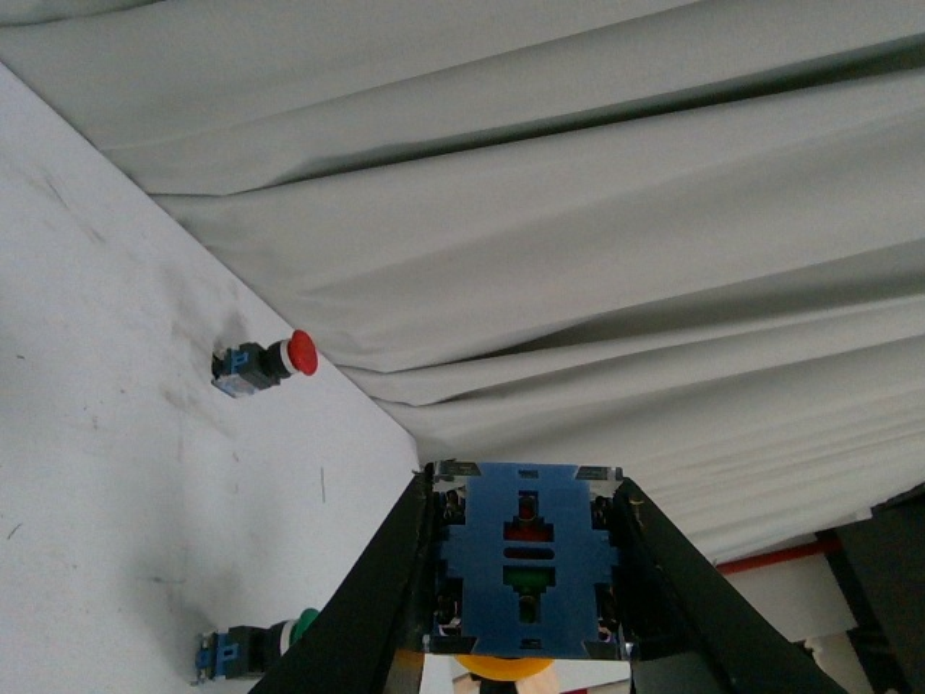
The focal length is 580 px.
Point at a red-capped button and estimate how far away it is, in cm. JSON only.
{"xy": [304, 354], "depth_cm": 44.9}
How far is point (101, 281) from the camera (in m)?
0.358
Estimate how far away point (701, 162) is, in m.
0.453
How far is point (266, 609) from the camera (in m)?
0.436
